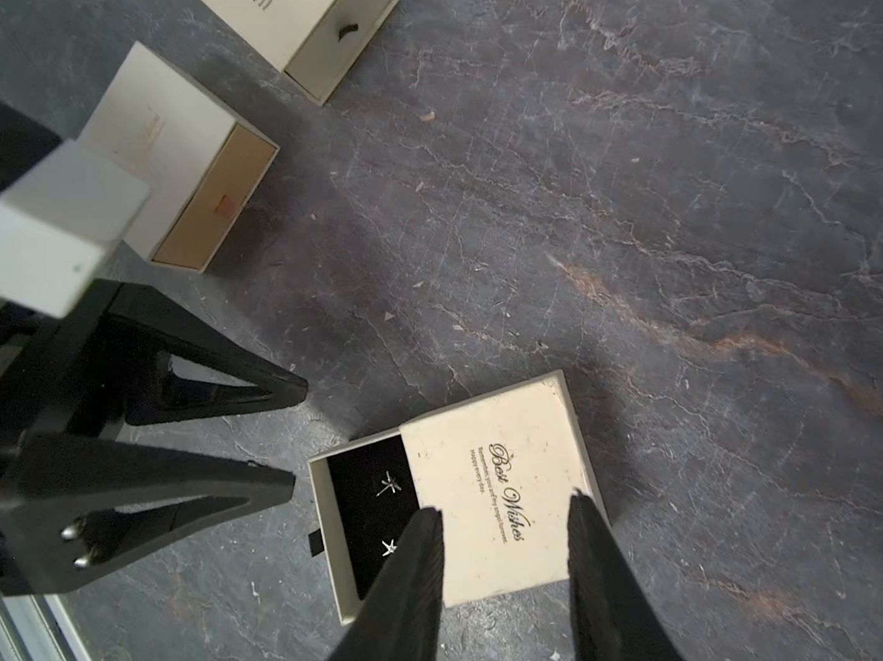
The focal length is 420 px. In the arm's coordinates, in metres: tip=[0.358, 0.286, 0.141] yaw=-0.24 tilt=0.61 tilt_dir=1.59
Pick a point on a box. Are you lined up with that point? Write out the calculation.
Box: pixel (489, 459)
Going straight down, the gripper lands at: (538, 454)
Error right in the image ≈ -0.022 m
Error up in the image ≈ -0.003 m
Image right, in the arm's axes = (cos(yaw), sin(yaw)) = (cos(-0.24), sin(-0.24)) = (0.971, -0.238)
Image up, in the arm's axes = (-sin(yaw), cos(yaw)) = (0.238, 0.971)
Move = error right · image right + error up · image up = -0.022 · (0.971, -0.238) + (-0.003) · (0.238, 0.971) = (-0.022, 0.002) m
New position = tip + move = (0.358, 0.286) + (-0.022, 0.002) = (0.336, 0.288) m
Distance to move = √((-0.022)² + 0.002²) = 0.022 m
Lined up (within 0.02 m)? 0.022 ≥ 0.02, so no
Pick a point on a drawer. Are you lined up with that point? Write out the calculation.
Drawer: pixel (343, 34)
Going straight down, the gripper lands at: (538, 454)
Error right in the image ≈ -0.112 m
Error up in the image ≈ 0.211 m
Image right, in the arm's axes = (cos(yaw), sin(yaw)) = (cos(-0.24), sin(-0.24)) = (0.971, -0.238)
Image up, in the arm's axes = (-sin(yaw), cos(yaw)) = (0.238, 0.971)
Move = error right · image right + error up · image up = -0.112 · (0.971, -0.238) + 0.211 · (0.238, 0.971) = (-0.059, 0.232) m
New position = tip + move = (0.358, 0.286) + (-0.059, 0.232) = (0.299, 0.518) m
Distance to move = √((-0.059)² + 0.232²) = 0.239 m
Lined up (within 0.02 m)? 0.239 ≥ 0.02, so no
